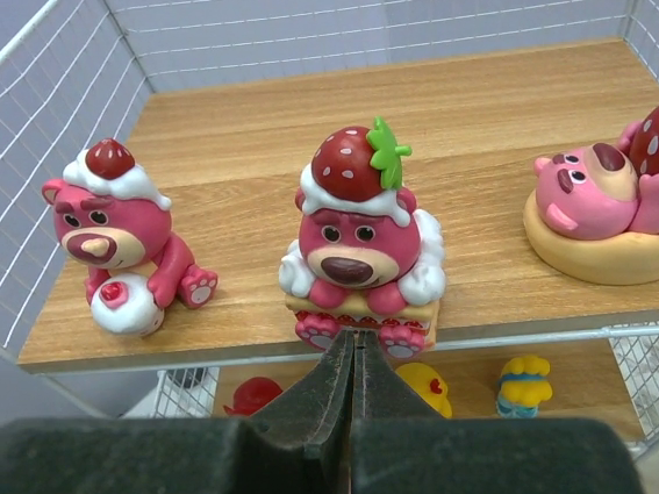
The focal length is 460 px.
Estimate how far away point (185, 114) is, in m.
0.265
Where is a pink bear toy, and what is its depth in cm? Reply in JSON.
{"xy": [112, 215], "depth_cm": 14.1}
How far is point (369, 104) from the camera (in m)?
0.250
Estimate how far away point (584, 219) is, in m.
0.148
